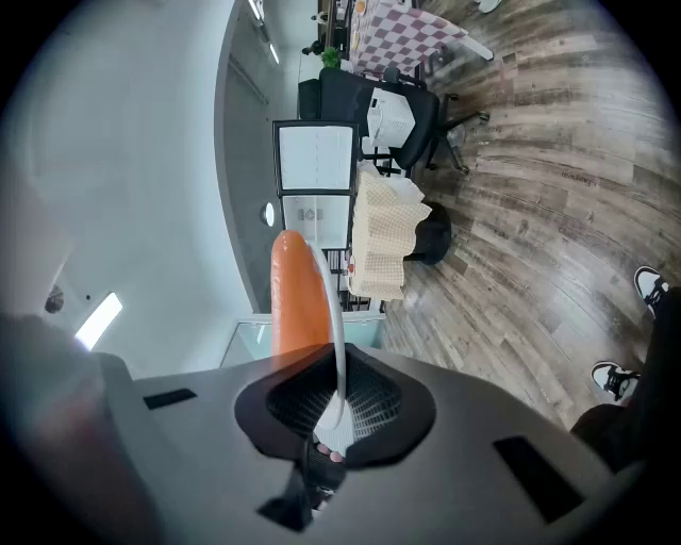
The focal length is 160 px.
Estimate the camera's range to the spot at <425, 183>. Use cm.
Around 123.0 cm.
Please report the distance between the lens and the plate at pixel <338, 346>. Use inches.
Around 3.8 in.
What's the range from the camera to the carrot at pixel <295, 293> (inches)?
Around 4.4 in.
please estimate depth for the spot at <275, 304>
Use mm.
Around 111 mm.
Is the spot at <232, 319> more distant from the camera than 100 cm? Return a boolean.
True
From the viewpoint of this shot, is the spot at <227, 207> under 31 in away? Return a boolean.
False
